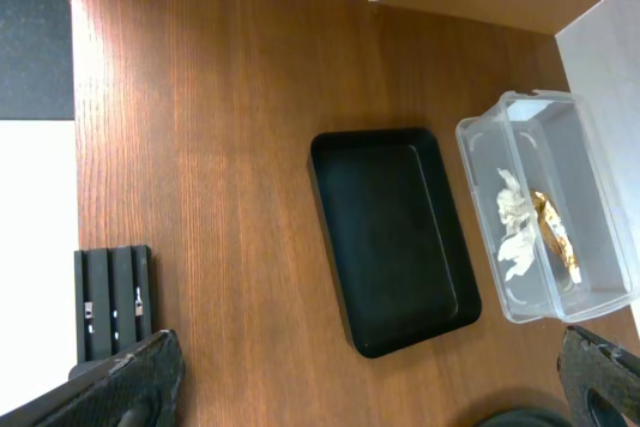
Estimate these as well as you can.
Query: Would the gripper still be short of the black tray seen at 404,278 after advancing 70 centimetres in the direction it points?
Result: No.
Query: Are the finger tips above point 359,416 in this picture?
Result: Yes.
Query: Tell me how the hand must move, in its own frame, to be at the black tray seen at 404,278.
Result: Right: 3.8 centimetres, down: 23.1 centimetres and forward: 34.9 centimetres.
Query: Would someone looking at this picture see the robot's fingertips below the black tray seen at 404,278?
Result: Yes.
